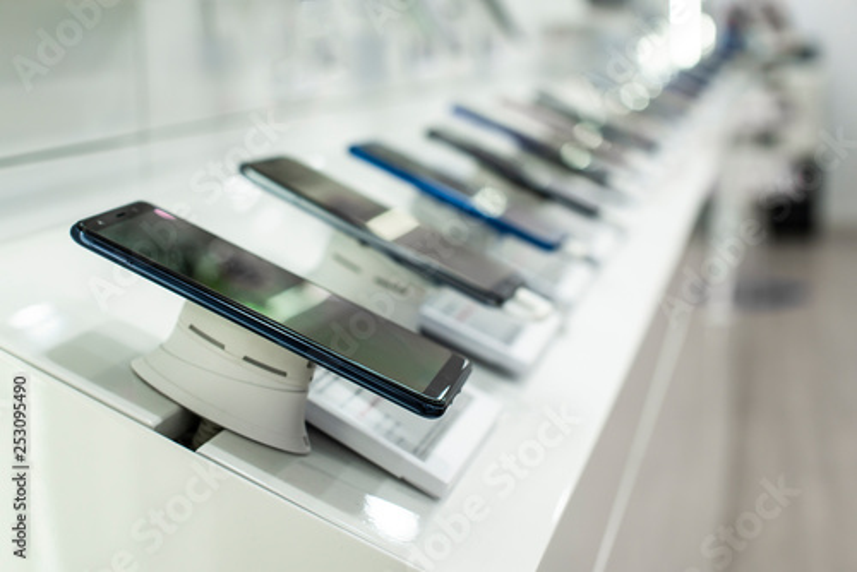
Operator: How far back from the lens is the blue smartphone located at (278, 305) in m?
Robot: 0.443
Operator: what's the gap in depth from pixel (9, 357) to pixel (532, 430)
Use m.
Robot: 0.097
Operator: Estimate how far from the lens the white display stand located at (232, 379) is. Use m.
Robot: 0.445
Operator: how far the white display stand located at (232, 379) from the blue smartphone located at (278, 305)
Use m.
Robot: 0.031
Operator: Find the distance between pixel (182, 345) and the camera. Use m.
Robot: 0.451
